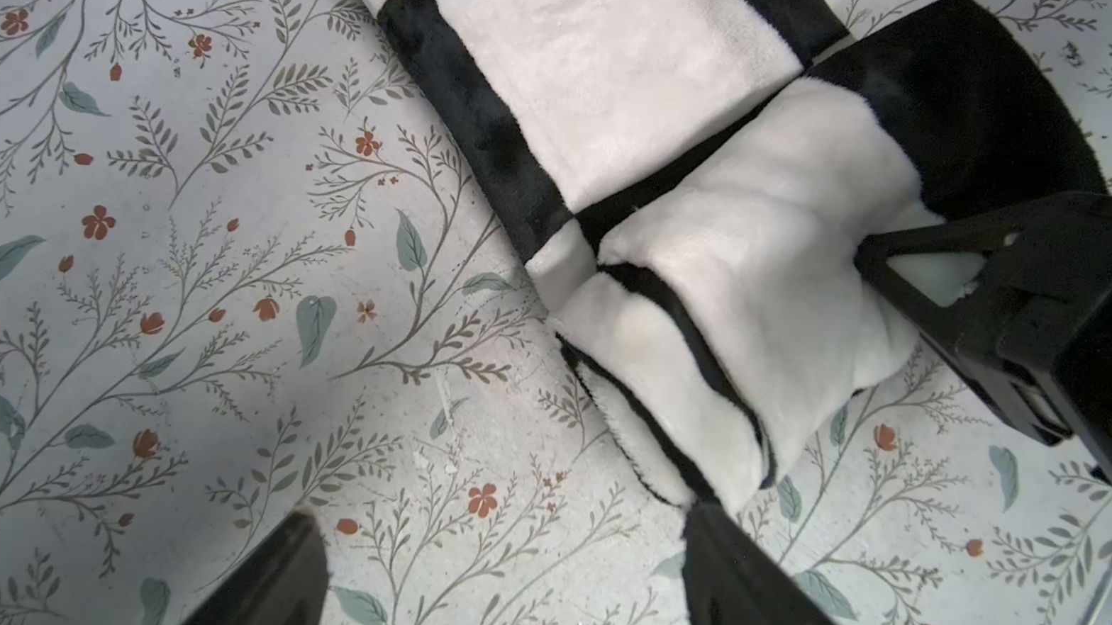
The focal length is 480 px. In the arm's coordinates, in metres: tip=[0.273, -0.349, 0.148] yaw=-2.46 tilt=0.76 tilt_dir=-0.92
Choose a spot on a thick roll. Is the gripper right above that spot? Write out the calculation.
Thick roll: pixel (740, 295)
Going straight down, the gripper lands at: (489, 464)
Error right in the picture ≈ 0.095 m
Error up in the picture ≈ 0.061 m
Picture right, in the arm's axes = (cos(yaw), sin(yaw)) = (cos(-2.46), sin(-2.46)) = (-0.777, -0.630)
Picture up, in the arm's axes = (-sin(yaw), cos(yaw)) = (0.630, -0.777)
Move = error right · picture right + error up · picture up = 0.095 · (-0.777, -0.630) + 0.061 · (0.630, -0.777) = (-0.035, -0.107) m
Target = tip + move = (0.273, -0.349) + (-0.035, -0.107) = (0.238, -0.456) m
Distance to move = √((-0.035)² + (-0.107)²) = 0.113 m
Lined up (within 0.02 m)? 0.113 ≥ 0.02, so no
